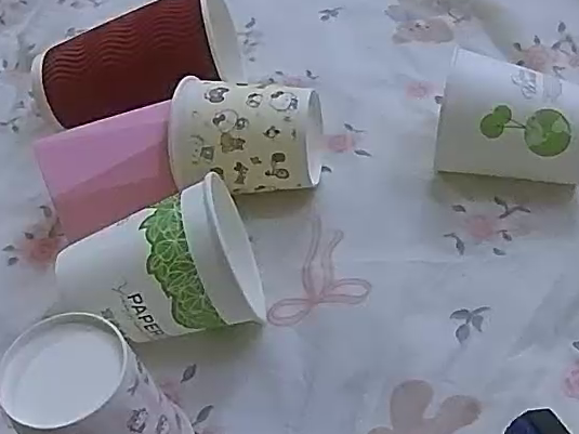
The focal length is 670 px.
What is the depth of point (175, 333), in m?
0.296
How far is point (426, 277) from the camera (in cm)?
31.2
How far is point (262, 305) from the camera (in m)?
0.314
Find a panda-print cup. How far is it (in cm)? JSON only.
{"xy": [251, 133], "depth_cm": 33.6}
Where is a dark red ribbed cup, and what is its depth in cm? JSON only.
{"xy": [129, 53], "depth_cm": 39.6}
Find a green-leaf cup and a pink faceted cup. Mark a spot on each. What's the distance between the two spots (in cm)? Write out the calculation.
Green-leaf cup: at (167, 272), depth ≈ 27.8 cm
Pink faceted cup: at (107, 171), depth ≈ 34.4 cm
Difference in the image plane ≈ 6.2 cm
Depth difference = 34.4 - 27.8 = 6.6 cm
Distance = √(difference in the image plane² + depth difference²) = √(6.2² + 6.6²) = 9.1 cm
